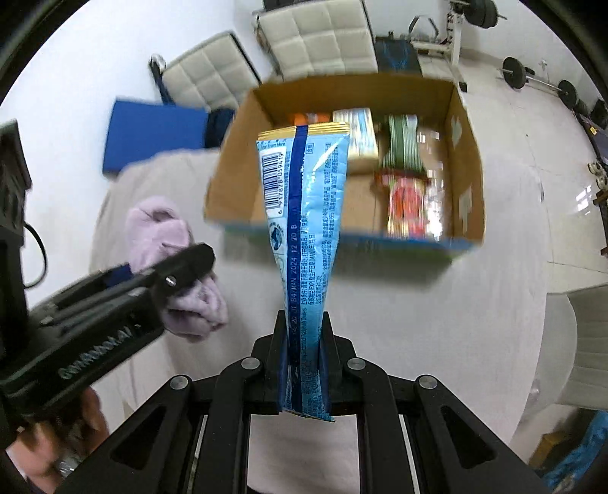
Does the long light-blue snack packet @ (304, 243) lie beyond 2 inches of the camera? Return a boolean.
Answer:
True
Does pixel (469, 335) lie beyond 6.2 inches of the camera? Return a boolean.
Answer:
True
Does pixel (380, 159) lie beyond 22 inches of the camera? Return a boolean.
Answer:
False
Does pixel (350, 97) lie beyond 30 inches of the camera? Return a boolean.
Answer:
False
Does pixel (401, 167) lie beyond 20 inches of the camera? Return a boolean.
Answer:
False
